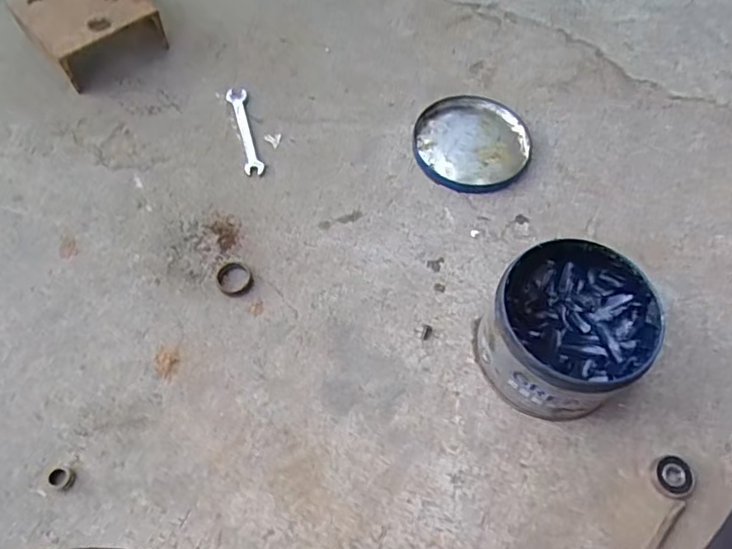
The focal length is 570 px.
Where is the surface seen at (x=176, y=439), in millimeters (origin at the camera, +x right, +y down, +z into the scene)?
(-151, 132, 458)

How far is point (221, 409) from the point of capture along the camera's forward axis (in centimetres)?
47.2

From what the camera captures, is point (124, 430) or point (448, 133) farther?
point (448, 133)

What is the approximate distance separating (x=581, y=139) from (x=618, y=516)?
378 mm

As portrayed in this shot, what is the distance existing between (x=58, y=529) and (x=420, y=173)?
44.0 centimetres

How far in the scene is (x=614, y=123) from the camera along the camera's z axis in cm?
63.5

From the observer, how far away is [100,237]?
0.544 metres

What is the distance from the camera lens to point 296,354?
494 mm

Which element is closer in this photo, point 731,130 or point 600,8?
point 731,130

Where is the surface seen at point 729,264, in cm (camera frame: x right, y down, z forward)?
(35.0, -1.0, 55.2)

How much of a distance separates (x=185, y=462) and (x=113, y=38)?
45.2cm

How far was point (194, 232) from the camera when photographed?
1.807ft

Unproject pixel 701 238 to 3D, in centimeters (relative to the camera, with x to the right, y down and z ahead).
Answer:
(33.0, -3.5, 56.4)

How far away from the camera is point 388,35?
0.680 metres

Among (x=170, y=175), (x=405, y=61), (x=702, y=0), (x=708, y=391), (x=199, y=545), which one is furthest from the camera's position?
(x=702, y=0)

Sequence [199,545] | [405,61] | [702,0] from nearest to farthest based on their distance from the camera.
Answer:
[199,545], [405,61], [702,0]

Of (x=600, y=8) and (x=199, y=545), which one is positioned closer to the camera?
(x=199, y=545)

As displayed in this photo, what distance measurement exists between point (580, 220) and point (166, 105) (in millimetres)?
456

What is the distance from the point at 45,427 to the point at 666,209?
604mm

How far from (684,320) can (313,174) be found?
1.245 feet

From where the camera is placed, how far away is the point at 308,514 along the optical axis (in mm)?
437

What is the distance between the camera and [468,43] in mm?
676

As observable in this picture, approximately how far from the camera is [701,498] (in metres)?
0.448
